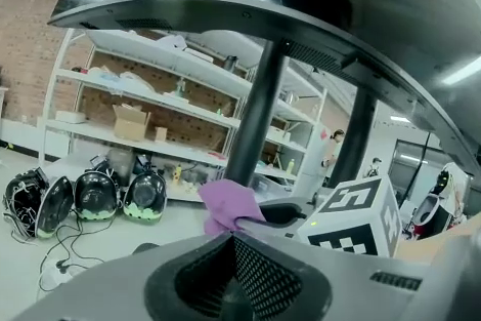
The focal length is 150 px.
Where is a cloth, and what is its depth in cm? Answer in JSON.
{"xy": [228, 204], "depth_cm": 22.5}
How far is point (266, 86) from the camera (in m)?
0.235
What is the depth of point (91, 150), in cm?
149.0
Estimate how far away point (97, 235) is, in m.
0.802
